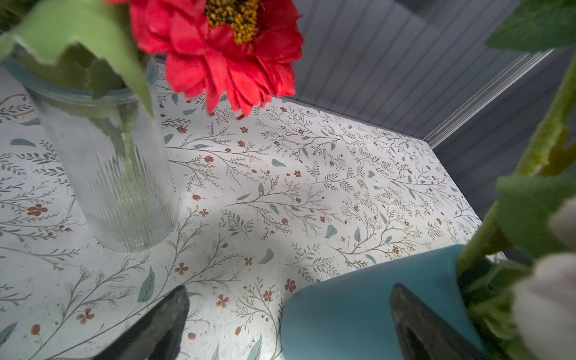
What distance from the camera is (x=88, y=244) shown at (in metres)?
0.229

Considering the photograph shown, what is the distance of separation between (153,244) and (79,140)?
6.10 inches

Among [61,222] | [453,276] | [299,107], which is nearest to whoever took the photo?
[453,276]

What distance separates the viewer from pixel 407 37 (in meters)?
0.518

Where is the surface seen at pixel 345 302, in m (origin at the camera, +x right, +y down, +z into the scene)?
(0.047, 0.095, 0.168)

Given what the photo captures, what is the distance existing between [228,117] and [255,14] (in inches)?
14.08

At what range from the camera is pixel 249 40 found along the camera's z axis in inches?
3.61

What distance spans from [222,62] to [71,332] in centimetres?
27.4

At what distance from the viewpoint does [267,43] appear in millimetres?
97

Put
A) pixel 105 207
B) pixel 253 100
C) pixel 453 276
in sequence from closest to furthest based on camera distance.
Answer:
pixel 253 100 → pixel 453 276 → pixel 105 207

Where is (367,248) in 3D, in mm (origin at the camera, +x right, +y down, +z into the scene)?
(149, 120, 383)

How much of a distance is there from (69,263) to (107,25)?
272 millimetres

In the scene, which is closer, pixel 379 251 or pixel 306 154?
pixel 379 251

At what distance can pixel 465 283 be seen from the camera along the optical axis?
0.116 meters

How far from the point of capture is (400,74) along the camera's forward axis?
59.3cm

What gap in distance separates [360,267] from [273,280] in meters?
0.163

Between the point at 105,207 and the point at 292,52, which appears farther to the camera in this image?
the point at 105,207

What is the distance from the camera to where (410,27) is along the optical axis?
0.501m

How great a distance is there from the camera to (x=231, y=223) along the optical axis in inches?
12.08

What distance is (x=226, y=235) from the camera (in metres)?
0.294

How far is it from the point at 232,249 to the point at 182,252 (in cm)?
6.3

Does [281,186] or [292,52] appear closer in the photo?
[292,52]

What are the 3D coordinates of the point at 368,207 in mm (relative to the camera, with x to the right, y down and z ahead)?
(178, 56, 449)
